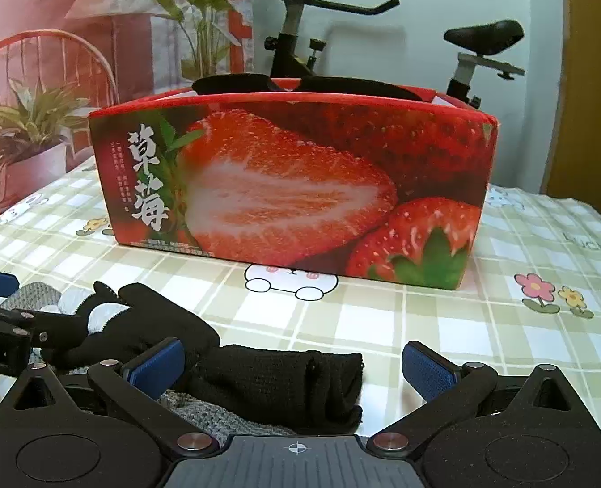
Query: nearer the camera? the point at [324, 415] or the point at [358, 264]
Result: the point at [324, 415]
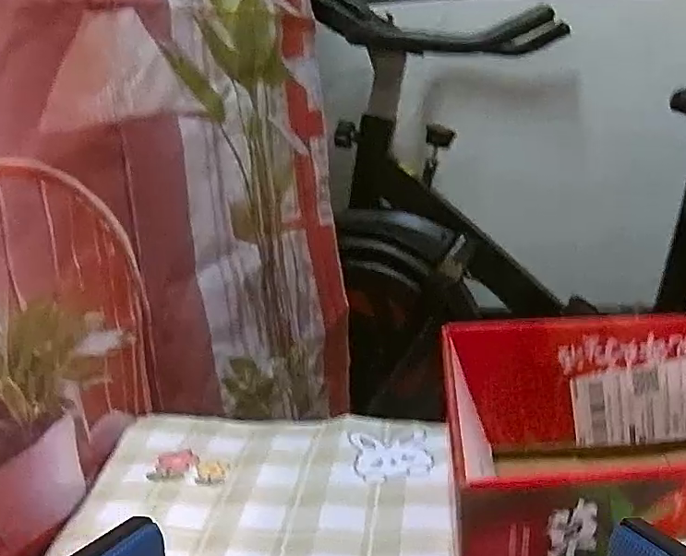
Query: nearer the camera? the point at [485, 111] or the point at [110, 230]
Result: the point at [110, 230]
